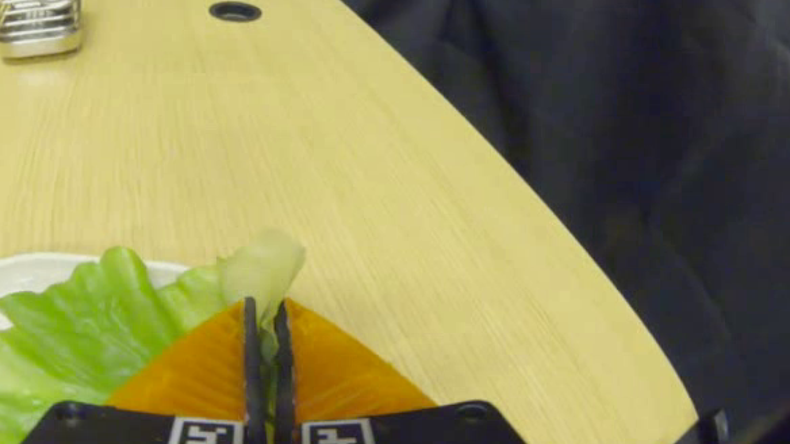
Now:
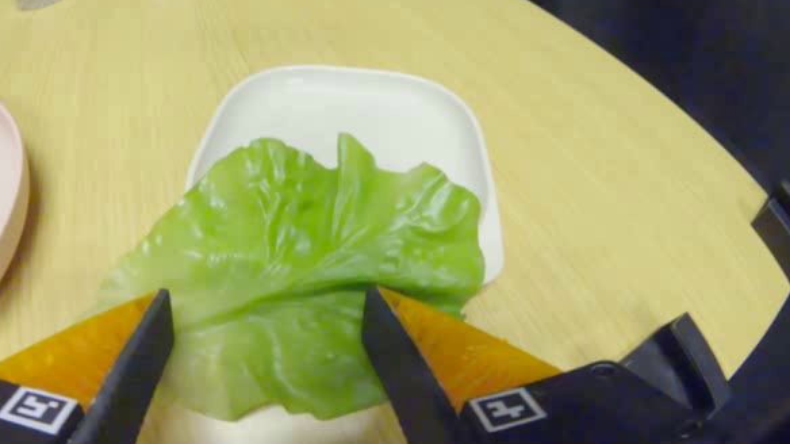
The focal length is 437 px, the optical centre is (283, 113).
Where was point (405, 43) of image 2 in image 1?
[273, 237]
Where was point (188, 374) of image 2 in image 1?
out of view
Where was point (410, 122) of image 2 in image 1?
hidden
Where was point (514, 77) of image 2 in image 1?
[422, 316]
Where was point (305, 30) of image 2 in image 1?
[140, 190]
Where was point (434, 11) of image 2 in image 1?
[346, 166]
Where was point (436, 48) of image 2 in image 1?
[319, 249]
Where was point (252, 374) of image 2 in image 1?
out of view
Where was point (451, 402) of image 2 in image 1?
on the gripper
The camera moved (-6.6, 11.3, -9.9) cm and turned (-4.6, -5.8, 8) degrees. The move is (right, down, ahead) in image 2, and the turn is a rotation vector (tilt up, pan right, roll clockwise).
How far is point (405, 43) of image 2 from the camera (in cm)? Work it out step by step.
In image 1: (273, 237)
Lens distortion: too large to triangulate
Estimated depth ≈ 31.7 cm
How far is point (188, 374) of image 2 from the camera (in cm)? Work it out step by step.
In image 1: out of view, so can't triangulate
Estimated depth ≈ 12.2 cm
